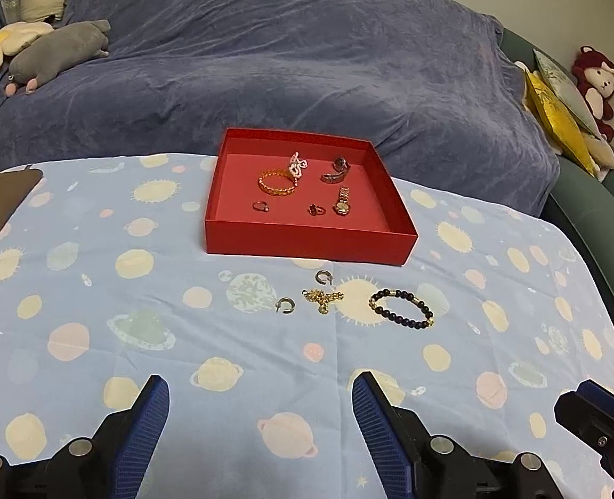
the point at (95, 407) range from camera (millimeters) ... 214
range to the point at (350, 458) (millimeters) ... 232
estimated depth of the point at (49, 53) (millimeters) ... 732
viewer distance to the point at (321, 379) (millimeters) ... 281
camera depth of the point at (230, 215) (millimeters) ... 416
